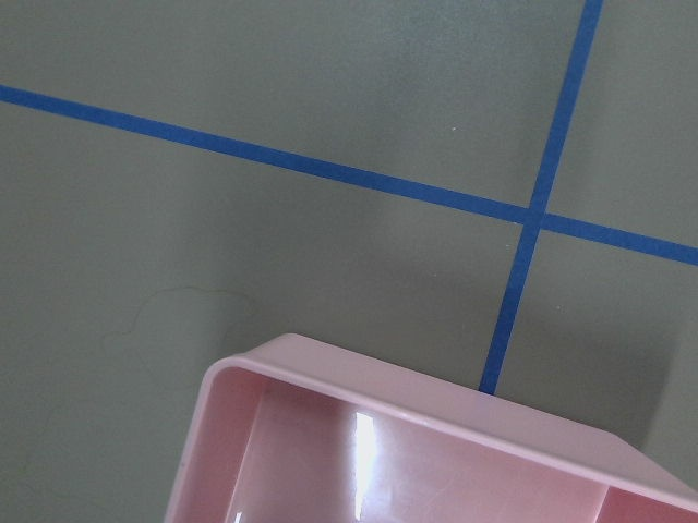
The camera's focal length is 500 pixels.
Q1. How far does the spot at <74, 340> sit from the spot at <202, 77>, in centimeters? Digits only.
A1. 19.1

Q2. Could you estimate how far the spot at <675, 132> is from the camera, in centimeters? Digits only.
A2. 29.1

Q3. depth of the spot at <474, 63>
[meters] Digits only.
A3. 0.298

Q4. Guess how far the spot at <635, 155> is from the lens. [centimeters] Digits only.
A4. 29.4

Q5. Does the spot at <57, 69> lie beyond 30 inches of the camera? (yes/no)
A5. No.

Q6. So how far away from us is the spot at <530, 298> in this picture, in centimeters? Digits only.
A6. 30.5

